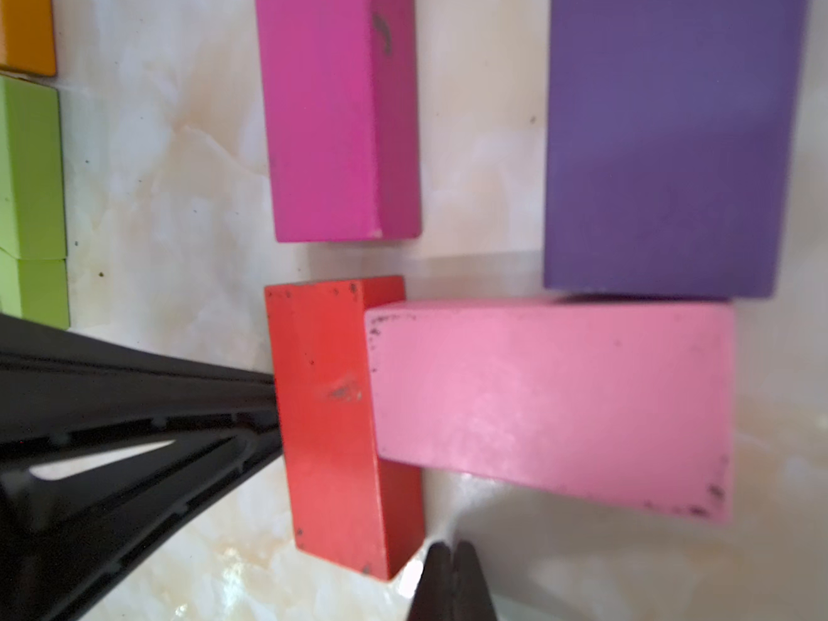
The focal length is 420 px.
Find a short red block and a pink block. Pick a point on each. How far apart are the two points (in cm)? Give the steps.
Short red block: at (356, 495), depth ≈ 8.9 cm
Pink block: at (336, 19), depth ≈ 7.7 cm
Offset across the image ≈ 8.5 cm
Depth offset = 8.9 - 7.7 = 1.2 cm
Total distance = √(offset across the image² + depth offset²) = √(8.5² + 1.2²) = 8.6 cm
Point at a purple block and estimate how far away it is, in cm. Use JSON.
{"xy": [675, 48], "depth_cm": 5.3}
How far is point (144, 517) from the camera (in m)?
0.092
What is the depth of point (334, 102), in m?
0.079
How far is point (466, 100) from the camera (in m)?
0.083
